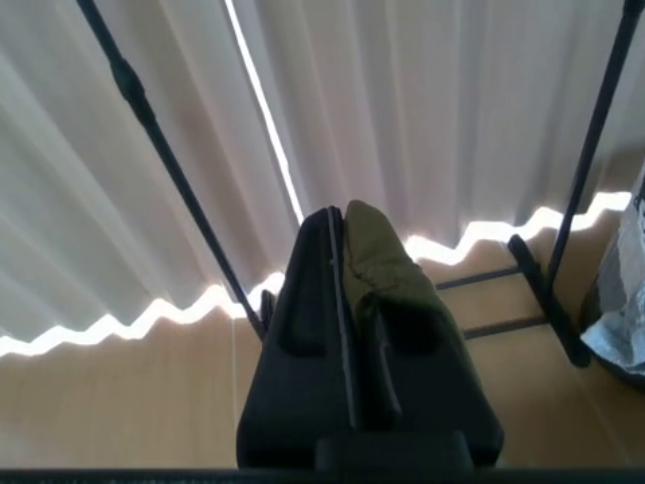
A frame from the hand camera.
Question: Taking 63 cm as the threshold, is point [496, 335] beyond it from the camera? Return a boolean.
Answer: true

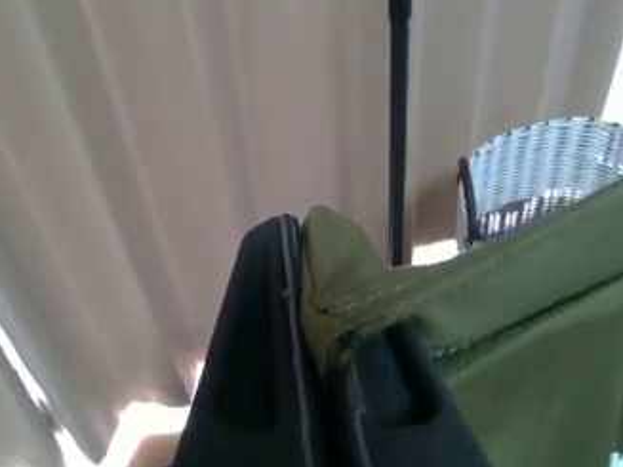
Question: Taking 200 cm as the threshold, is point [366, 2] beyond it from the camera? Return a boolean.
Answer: false

